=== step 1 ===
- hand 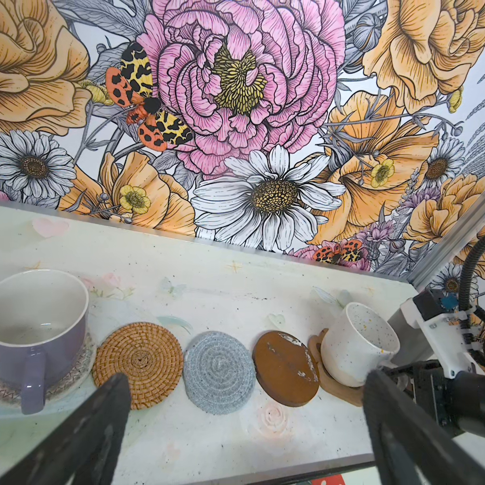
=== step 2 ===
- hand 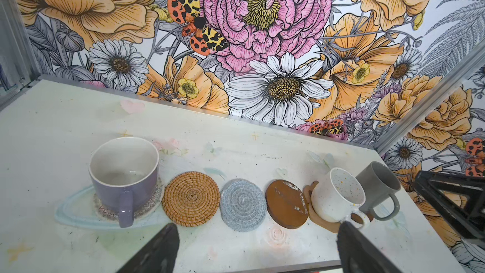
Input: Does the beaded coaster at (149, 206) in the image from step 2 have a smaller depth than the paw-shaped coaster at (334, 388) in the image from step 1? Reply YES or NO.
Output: YES
